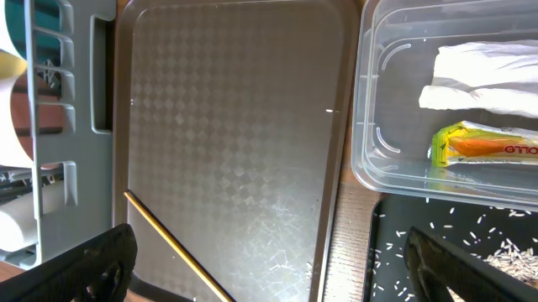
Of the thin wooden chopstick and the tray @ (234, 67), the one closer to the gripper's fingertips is the tray.
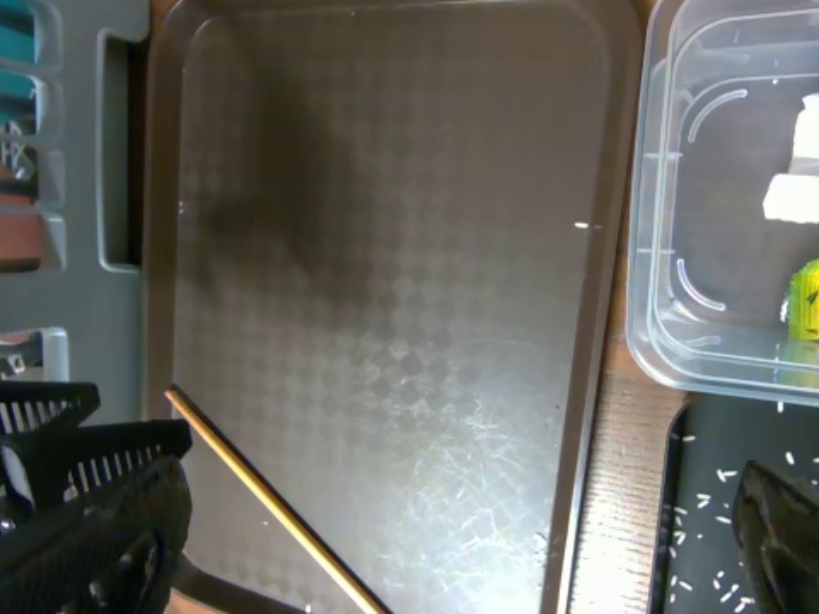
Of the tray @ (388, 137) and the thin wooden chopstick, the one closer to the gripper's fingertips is the tray.
